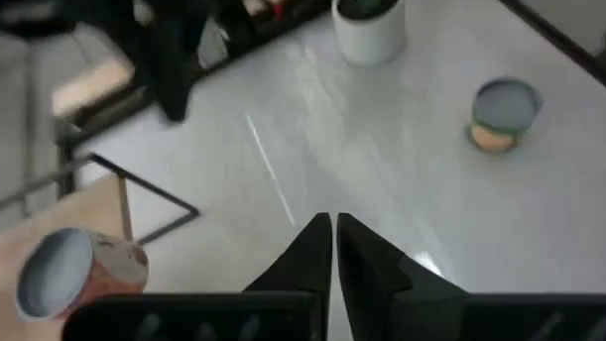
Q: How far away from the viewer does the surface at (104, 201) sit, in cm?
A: 30.4 centimeters
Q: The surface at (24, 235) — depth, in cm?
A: 31.4 centimeters
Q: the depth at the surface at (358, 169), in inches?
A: 16.1 inches
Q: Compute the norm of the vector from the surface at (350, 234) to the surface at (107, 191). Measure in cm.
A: 30.0 centimeters
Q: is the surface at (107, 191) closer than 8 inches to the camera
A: No
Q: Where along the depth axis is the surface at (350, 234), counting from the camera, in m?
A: 0.086 meters
